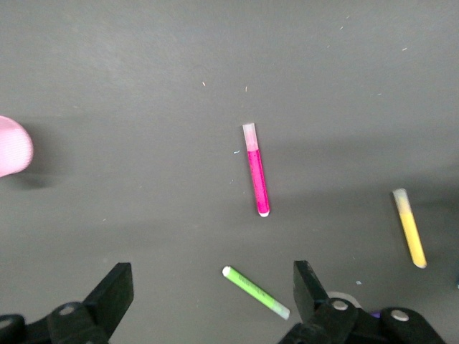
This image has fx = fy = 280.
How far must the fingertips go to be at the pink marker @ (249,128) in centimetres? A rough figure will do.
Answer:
Around 24 cm
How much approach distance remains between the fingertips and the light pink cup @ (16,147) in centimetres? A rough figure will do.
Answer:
Around 21 cm
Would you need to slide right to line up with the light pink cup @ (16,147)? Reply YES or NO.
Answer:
NO
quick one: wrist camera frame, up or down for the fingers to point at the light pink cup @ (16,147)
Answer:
Up
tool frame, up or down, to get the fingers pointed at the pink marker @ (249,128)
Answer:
Up
